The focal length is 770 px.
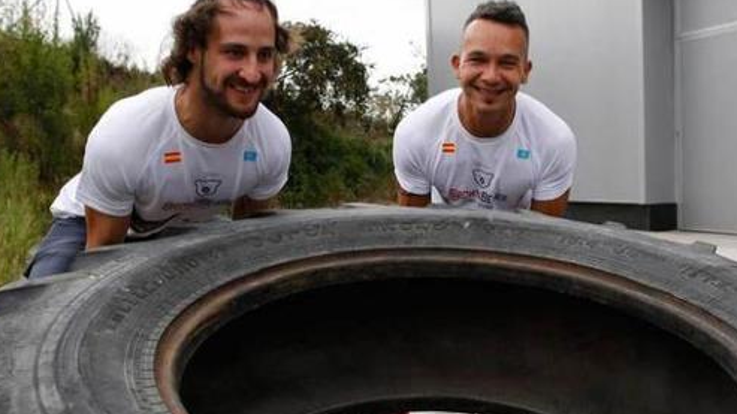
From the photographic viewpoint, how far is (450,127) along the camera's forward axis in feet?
9.95

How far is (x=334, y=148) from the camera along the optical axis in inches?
457

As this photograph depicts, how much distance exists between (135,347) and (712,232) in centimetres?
789

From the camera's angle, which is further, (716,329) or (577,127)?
(577,127)

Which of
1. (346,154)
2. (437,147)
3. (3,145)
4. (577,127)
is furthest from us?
(346,154)

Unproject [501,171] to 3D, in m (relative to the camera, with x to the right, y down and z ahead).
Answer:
(0.52, -0.14, 2.97)

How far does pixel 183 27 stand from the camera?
2450mm

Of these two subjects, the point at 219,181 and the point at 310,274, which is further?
the point at 219,181

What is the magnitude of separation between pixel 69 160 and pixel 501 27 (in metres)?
5.09

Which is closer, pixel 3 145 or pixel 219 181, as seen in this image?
pixel 219 181

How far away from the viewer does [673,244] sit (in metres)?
1.71

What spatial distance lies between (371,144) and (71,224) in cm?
965

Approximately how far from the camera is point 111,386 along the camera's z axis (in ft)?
3.41

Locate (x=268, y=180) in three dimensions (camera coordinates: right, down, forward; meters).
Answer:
(-0.35, -0.09, 2.70)

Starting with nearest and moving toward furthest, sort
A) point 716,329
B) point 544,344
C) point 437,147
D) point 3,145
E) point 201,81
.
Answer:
point 716,329 → point 544,344 → point 201,81 → point 437,147 → point 3,145

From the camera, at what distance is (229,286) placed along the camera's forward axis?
1.43 metres

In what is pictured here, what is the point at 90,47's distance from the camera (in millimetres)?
8279

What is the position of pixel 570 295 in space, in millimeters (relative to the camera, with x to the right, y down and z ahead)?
(425, 186, 1592)

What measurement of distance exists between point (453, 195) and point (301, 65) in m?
8.72

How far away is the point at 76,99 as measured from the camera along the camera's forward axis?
731cm

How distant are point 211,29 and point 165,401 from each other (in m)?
1.54

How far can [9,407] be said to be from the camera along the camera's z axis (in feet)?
3.14

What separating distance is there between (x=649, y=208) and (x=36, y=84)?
6.22 metres
